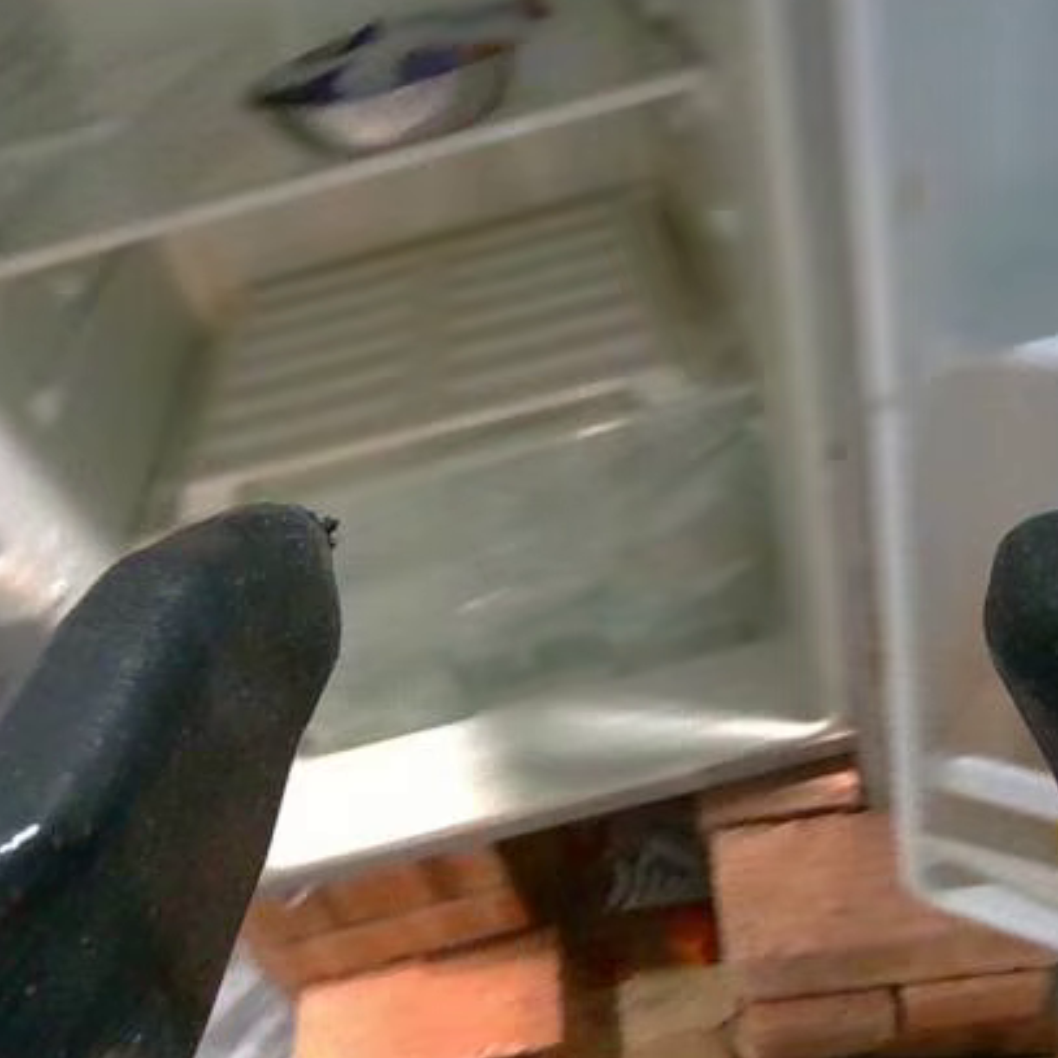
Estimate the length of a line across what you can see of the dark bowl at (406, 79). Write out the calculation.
Actual size: about 12.6 cm
Edge pixels: (263, 111), (517, 56)
Size in the image = sqrt((517 - 263)^2 + (111 - 56)^2) = 260 px
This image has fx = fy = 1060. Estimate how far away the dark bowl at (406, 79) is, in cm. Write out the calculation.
Distance = focal length * actual size / size in the image = 1060 * 12.6 / 260 = 51.4 cm
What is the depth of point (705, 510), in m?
0.676
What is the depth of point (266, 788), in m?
0.085
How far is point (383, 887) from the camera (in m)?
0.768
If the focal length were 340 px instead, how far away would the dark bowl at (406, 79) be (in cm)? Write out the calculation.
Distance = focal length * actual size / size in the image = 340 * 12.6 / 260 = 16.5 cm
